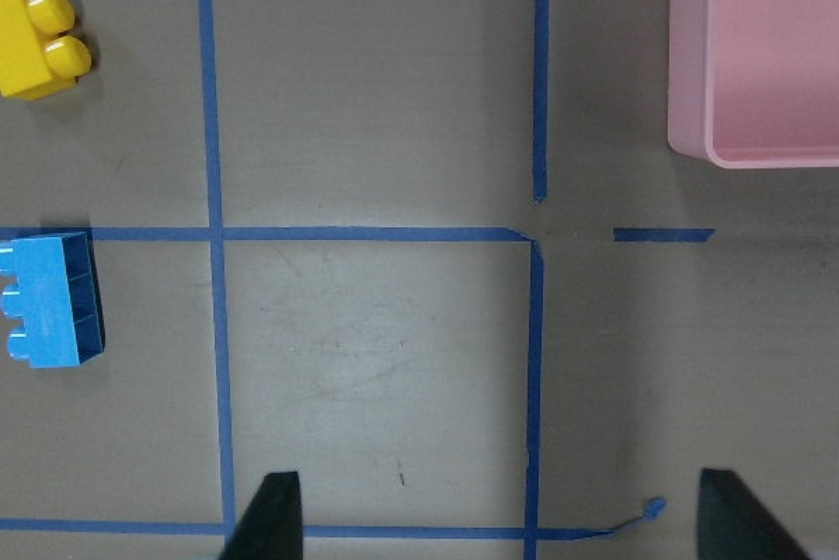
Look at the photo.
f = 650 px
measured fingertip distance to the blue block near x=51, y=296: 42 centimeters
